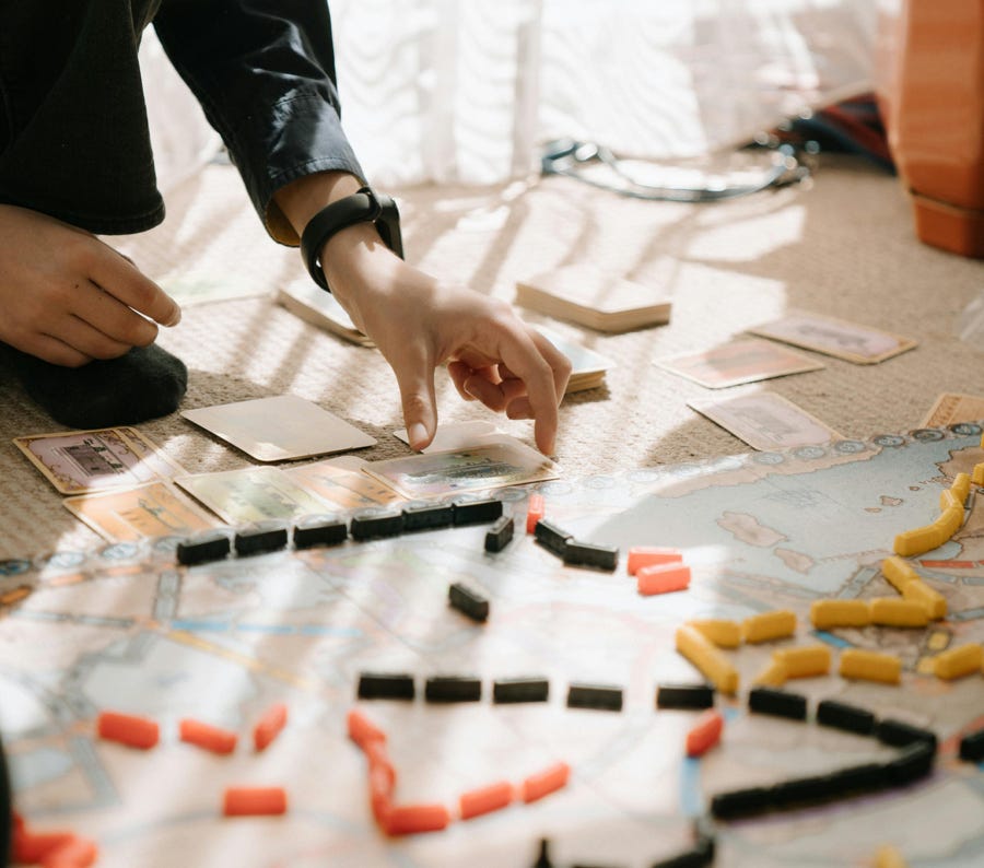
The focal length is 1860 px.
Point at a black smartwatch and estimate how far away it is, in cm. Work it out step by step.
Position in the image: (350, 218)
Edges: (301, 250), (395, 204)
Span in pixels = √((395 - 301)² + (250 - 204)²) = 105 px
True span ≈ 4.3 cm
Distance = focal length · true span / span in pixels = 1860 · 4.3 / 105 = 76.2 cm
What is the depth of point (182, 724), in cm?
57.1
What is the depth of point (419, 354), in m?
0.714
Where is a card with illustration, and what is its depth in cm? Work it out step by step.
Position in the image: (464, 470)
Edges: (367, 472), (553, 464)
Span in pixels = √((553 - 367)² + (472 - 464)²) = 186 px
True span ≈ 7.4 cm
Distance = focal length · true span / span in pixels = 1860 · 7.4 / 186 = 74.0 cm
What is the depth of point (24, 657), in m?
0.598
